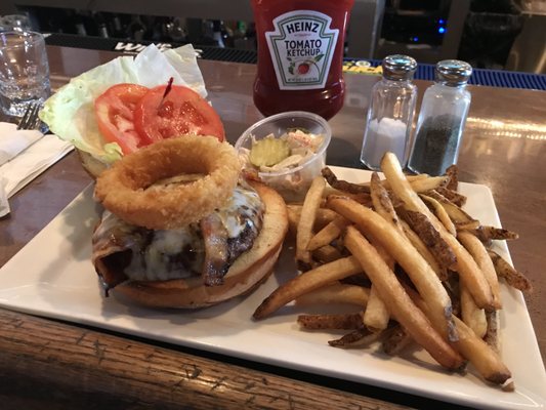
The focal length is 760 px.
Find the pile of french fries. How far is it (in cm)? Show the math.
Pixel: (401, 268)
Opposite edges: (290, 210), (497, 319)
Size in pixels = √((497 − 290)² + (319 − 210)²) = 234 px
Physical size ≈ 14.3 cm
Depth = focal length × physical size / size in pixels = 760 × 14.3 / 234 = 46.4 cm
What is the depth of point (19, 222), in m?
0.558
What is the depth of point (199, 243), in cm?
46.2
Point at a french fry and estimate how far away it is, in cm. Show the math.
Pixel: (461, 253)
Opposite edges: (383, 157), (492, 306)
Size in pixels = √((492 − 383)² + (306 − 157)²) = 185 px
Physical size ≈ 11.2 cm
Depth = focal length × physical size / size in pixels = 760 × 11.2 / 185 = 46.0 cm
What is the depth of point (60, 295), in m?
0.478
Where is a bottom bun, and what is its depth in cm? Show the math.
Pixel: (237, 273)
Opposite edges: (140, 303), (286, 230)
Size in pixels = √((286 − 140)² + (303 − 230)²) = 163 px
Physical size ≈ 10.2 cm
Depth = focal length × physical size / size in pixels = 760 × 10.2 / 163 = 47.6 cm
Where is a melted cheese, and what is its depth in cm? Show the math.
Pixel: (179, 241)
Opposite edges: (93, 241), (261, 214)
Size in pixels = √((261 − 93)² + (241 − 214)²) = 170 px
Physical size ≈ 10.3 cm
Depth = focal length × physical size / size in pixels = 760 × 10.3 / 170 = 46.0 cm
